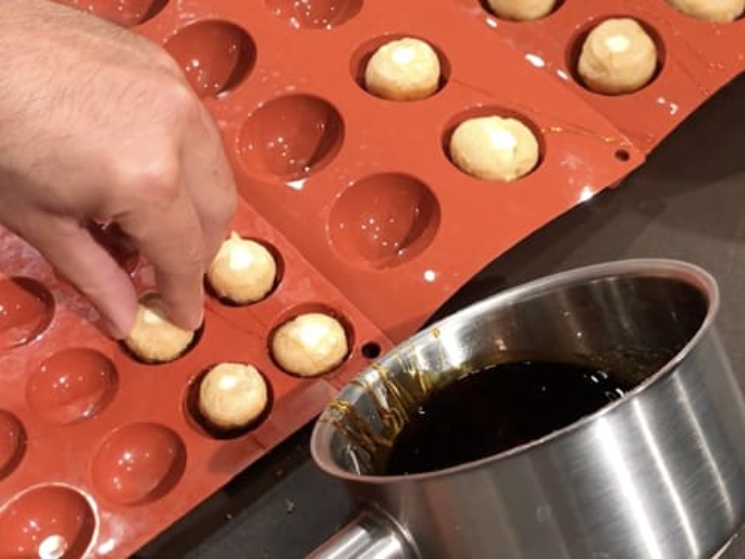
The golden brown pastry seen at [494, 148] — depth? Answer in a sentence.
The golden brown pastry seen at [494, 148] sits about 65cm away.
How far into the scene is the saucepan rim seen at [522, 295], counting from the camera? Tell me briefly.
Approximately 52cm.
Compute the norm of the vector from the saucepan rim seen at [522, 295] to the golden brown pastry seen at [494, 148]. Answer in a sentence.
I get 14cm.
How far off is the silicone mold cavity seen at [384, 221] from whoever took this picture? Tell me briefly.
About 67cm from the camera.
How far is the spot at pixel [553, 371] from me, looking through this camera? Tell me briefly.
About 52cm from the camera.
So how far away from us is the spot at pixel [447, 233] in this picture? Tell me briefly.
64cm from the camera.
Is distance camera to the spot at pixel [232, 382] smaller than 30cm? (Y/N)
N
Give me the range from the camera to the spot at pixel [635, 235]. Tell me briefly.
Maybe 67cm.
